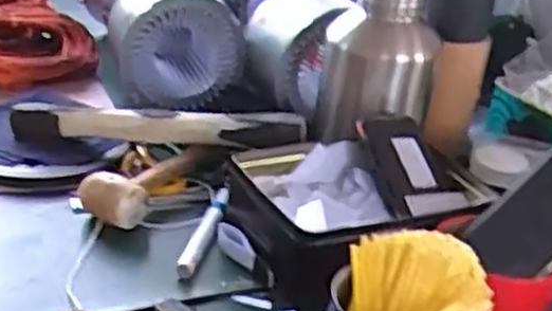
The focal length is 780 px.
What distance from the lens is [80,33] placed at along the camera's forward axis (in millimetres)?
1071

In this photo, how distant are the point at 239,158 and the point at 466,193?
0.726 ft

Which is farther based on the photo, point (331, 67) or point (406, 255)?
point (331, 67)

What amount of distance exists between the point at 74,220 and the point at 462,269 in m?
0.370

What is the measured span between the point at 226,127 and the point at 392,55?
0.589 ft

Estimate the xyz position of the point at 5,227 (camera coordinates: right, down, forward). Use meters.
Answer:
(-0.251, 0.067, 0.705)

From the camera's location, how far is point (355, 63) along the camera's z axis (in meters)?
0.814

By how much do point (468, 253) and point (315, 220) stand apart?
129 millimetres

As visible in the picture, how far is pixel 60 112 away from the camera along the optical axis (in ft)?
2.726

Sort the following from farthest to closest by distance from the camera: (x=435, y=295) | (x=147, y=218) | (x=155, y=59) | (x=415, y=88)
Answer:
(x=155, y=59)
(x=415, y=88)
(x=147, y=218)
(x=435, y=295)

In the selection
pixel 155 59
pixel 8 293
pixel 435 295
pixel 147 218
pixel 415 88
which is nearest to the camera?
pixel 435 295

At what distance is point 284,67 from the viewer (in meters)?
0.924

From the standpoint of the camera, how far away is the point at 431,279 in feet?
1.838

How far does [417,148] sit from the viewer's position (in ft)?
2.585

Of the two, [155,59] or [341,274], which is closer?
[341,274]

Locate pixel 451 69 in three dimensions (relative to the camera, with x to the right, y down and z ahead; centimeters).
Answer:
(19.4, -9.5, 91.8)

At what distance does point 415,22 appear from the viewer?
84.0 centimetres

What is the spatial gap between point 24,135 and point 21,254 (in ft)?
0.774

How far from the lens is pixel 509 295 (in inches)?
24.96

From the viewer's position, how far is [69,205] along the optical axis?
2.478ft

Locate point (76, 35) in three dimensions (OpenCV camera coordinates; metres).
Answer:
(-0.271, -0.164, 1.057)

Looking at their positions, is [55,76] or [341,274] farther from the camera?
[55,76]

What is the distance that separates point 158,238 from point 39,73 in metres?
0.398
